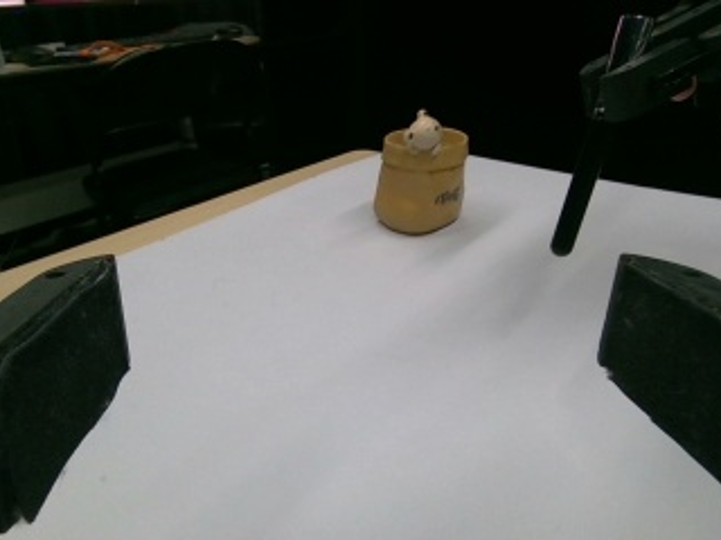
Query: What depth would a depth sensor at the camera report for the surface at <444, 374>, in cm? Round it.
Result: ~29 cm
Query: Tell me the distance between the surface at <444, 374> and the surface at <255, 412>. I need it in cm. Round it.
Result: ~11 cm
Query: What's the 3D distance the surface at <568, 489> to the surface at <185, 88>, in cm? Round it.
Result: ~125 cm
Query: From this vantage point, how far off is the surface at <327, 185>, in cm? Round it.
Result: ~57 cm
Query: How far away does the surface at <255, 412> sit from the point where this was shot, in cm? Round it.
Result: ~26 cm
Query: Depth to the surface at <616, 401>, please. I need it in cm. Round it.
Result: ~27 cm
Query: Checking: how far is the surface at <656, 433> from the surface at <327, 185>, in cm? Round it.
Result: ~41 cm
Query: How far is the surface at <656, 433> from where the picture was taken, in cm? Round it.
Result: ~25 cm
